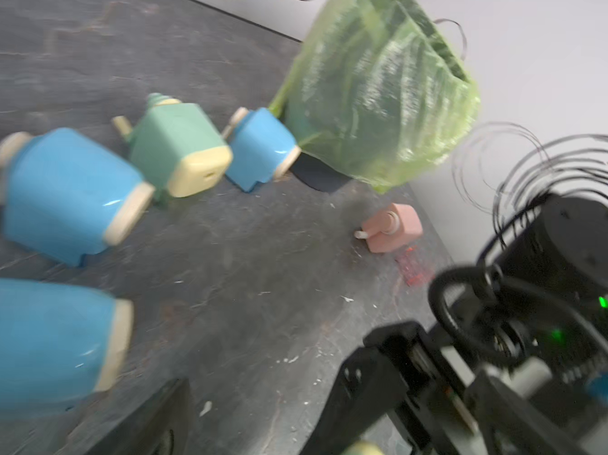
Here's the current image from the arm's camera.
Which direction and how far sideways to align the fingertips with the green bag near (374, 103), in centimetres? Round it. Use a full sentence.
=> The side-to-side move that centers the gripper on the green bag near (374, 103) is 5 cm right.
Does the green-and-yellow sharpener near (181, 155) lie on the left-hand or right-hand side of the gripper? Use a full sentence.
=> The green-and-yellow sharpener near (181, 155) is positioned to the gripper's left.
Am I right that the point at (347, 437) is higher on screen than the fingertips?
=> No.
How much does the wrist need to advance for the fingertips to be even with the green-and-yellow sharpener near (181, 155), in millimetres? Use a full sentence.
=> Only counting the approach direction, the green-and-yellow sharpener near (181, 155) is forward of the fingertip plane by 191 mm.
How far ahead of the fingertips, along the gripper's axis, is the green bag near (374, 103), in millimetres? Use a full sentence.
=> Looking down the gripper's axis, the fingertips are behind the green bag near (374, 103) by 275 mm.
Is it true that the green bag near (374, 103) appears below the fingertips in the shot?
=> No.
